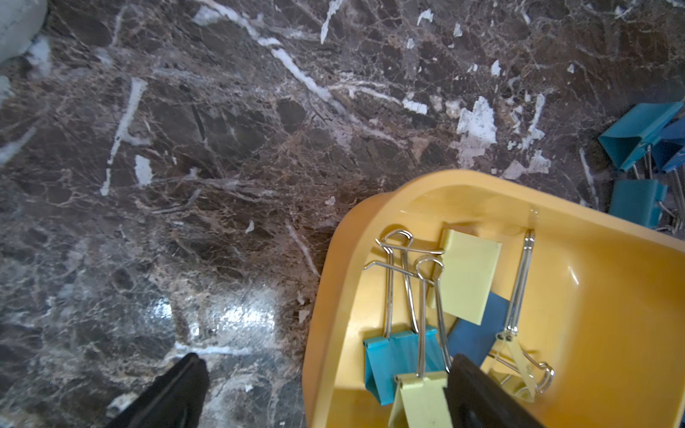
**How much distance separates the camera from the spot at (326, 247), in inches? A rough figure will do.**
~6 in

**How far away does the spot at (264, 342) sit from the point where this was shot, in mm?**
~152 mm

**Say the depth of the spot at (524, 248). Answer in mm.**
~207 mm

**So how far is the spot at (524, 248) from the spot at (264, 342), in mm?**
~195 mm

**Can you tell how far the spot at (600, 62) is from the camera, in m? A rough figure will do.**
~0.22 m

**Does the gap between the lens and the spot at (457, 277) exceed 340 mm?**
no

